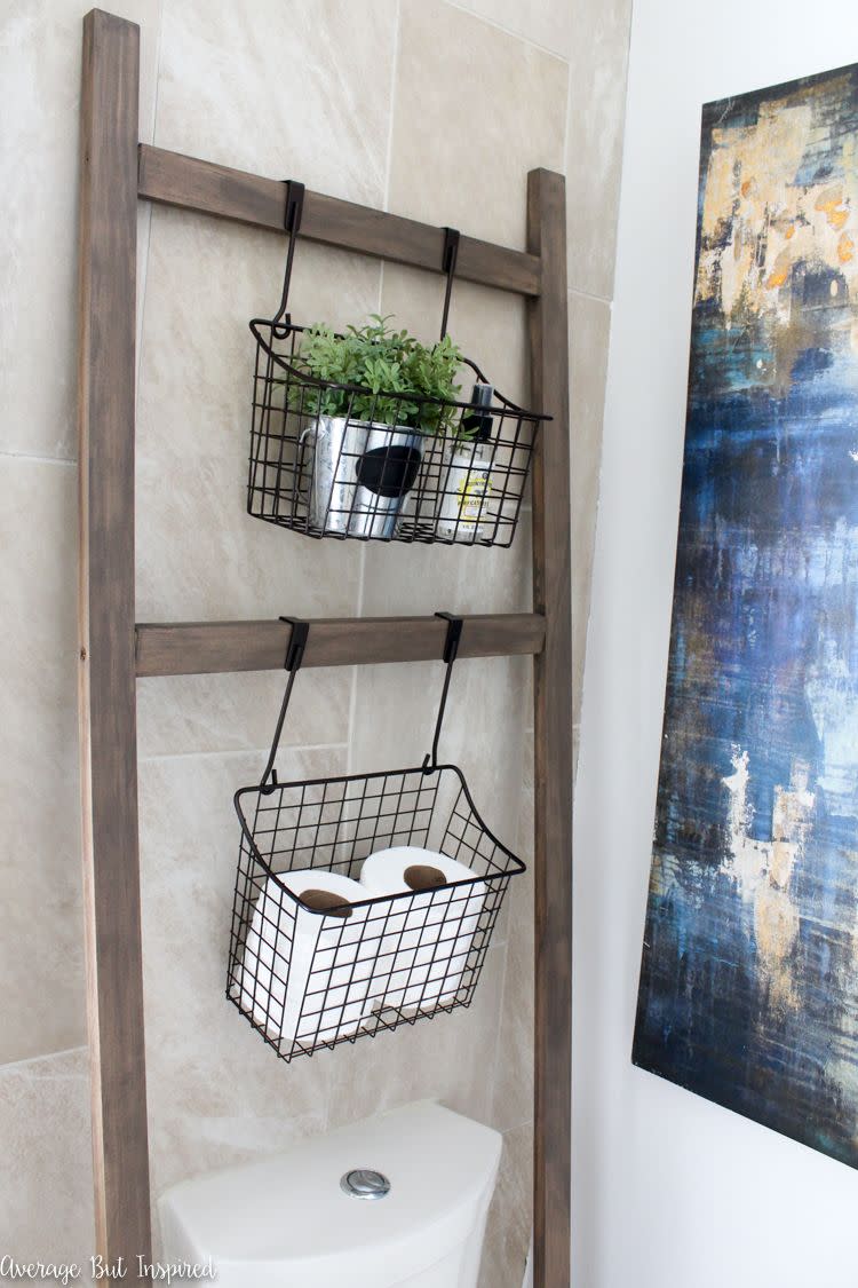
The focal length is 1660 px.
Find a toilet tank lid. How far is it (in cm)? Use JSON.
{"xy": [340, 1219], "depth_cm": 161.2}
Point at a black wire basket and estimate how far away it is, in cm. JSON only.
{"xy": [347, 929], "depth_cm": 154.0}
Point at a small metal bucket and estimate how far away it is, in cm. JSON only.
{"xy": [360, 474], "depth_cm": 144.7}
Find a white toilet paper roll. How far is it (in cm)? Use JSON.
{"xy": [307, 959], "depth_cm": 150.8}
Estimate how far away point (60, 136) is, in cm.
140.0
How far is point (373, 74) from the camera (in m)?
1.604
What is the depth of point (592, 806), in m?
1.901
